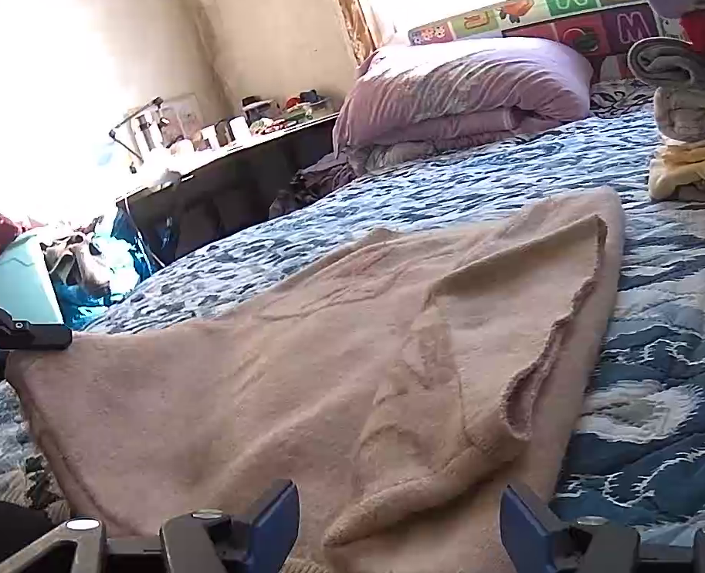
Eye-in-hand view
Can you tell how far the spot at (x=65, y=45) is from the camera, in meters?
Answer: Its depth is about 1.852 meters.
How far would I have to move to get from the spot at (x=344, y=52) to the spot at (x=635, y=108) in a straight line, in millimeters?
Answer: Roughly 1141 millimeters in a straight line.
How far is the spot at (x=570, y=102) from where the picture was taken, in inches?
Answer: That's 51.0 inches.
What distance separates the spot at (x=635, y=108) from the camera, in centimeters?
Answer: Depth: 146.1 centimeters.
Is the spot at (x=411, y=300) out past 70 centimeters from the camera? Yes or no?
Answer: no
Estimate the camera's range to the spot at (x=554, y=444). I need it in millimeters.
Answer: Close to 212 millimeters.
